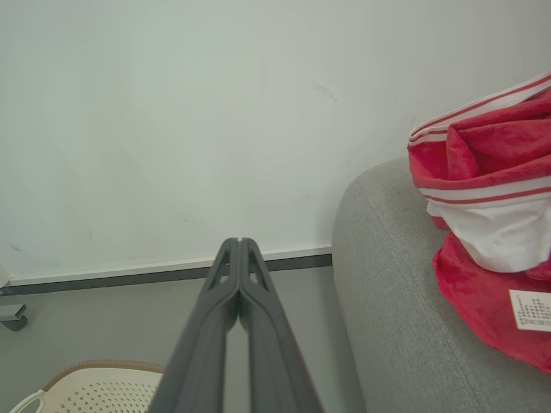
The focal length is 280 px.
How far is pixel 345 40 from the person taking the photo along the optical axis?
503mm

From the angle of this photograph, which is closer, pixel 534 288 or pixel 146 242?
pixel 534 288

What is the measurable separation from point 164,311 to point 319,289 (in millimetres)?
409

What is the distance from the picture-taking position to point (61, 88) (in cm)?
51.3

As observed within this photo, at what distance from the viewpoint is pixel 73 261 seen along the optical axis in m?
0.737

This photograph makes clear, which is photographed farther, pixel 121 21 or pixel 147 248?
pixel 147 248

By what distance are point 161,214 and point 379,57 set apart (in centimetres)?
55.8

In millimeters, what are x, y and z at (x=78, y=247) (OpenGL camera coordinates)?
(-559, -114, -714)

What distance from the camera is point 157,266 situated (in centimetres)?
74.7

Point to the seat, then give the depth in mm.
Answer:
[392,320], 271 mm

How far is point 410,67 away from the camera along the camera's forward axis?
52.8 cm

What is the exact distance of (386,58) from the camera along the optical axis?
1.702ft

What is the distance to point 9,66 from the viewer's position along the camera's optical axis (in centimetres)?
48.7

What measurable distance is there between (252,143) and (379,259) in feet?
1.189

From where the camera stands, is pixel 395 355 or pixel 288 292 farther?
pixel 288 292

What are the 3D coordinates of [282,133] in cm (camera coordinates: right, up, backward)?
(1.0, 14.7, -57.9)

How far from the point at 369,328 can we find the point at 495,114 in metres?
0.231

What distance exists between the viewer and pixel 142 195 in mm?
639
